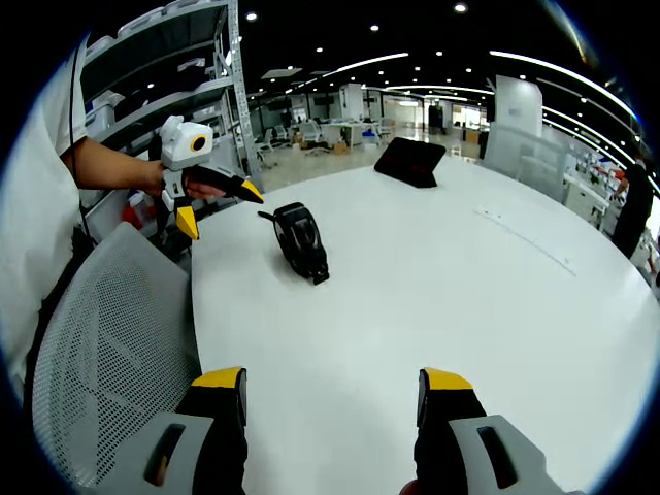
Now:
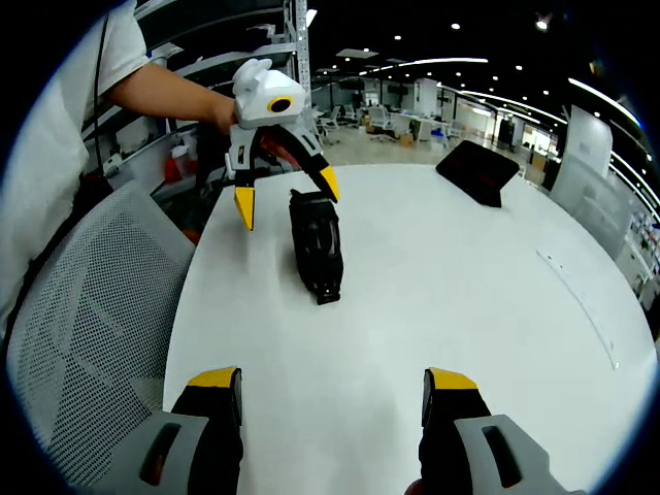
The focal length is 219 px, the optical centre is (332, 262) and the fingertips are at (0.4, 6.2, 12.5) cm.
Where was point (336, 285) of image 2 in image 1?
[324, 267]
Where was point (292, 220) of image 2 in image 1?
[278, 227]
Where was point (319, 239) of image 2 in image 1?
[307, 234]
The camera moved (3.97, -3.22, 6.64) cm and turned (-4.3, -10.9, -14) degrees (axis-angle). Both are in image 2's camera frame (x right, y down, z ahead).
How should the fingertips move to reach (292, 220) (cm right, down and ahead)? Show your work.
Same point in image 1: (278, 227)
Lens distortion: small
With the camera's turn undone = (278, 227) rotated by (4.3, 10.9, 14) degrees = (332, 204)
Disparity in x = 332 − 292 = 40 px
Pixels from centre = 332 − 332 = 0 px
Depth = (focal length × move right − pixels from centre × move ahead) / disparity = (219 × 3.97 − 0 × 6.64) / 40 = (869.43 − 0) / 40 = 869.43 / 40 = 21.7 cm
Right of the camera ≈ -4.1 cm
Down from the camera ≈ -4.3 cm
Offset = (right, down, depth) − fingertips = (-4.1, -4.3, 21.7) − (0.4, 6.2, 12.5) = (-4.5, -10.5, 9.2) cm
Would the fingertips close on that exact spot? no
